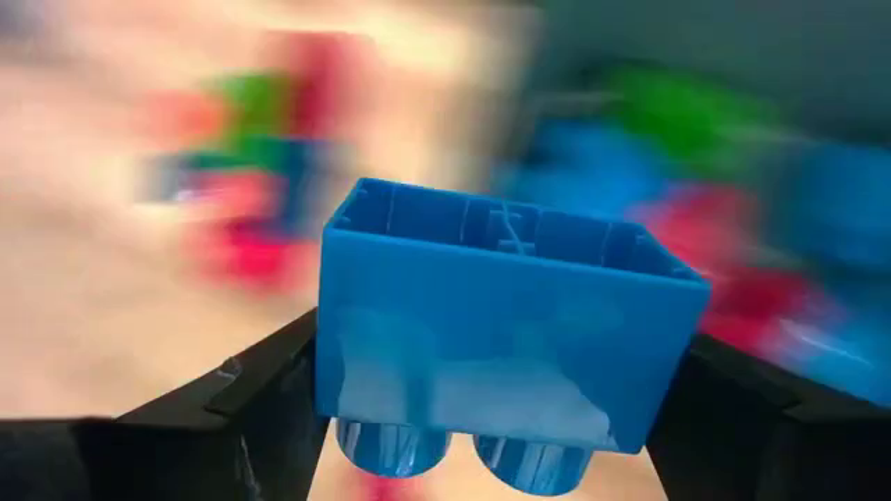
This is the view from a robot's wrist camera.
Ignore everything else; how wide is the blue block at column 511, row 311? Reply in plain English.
I'd put it at 0.063 metres.

